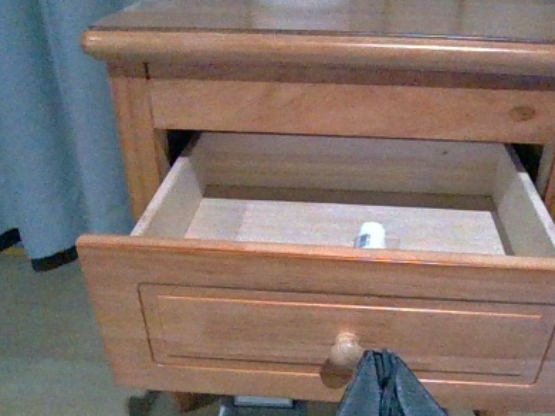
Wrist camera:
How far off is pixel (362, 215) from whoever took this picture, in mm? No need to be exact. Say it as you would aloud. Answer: five hundred ninety-two millimetres
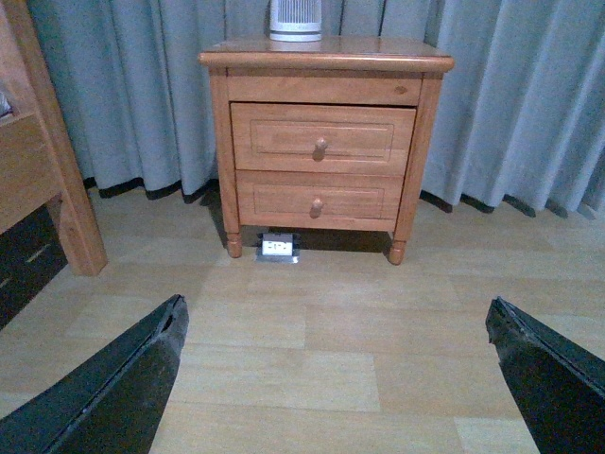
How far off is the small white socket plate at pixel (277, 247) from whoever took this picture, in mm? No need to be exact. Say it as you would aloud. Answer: nine hundred eighty-four millimetres
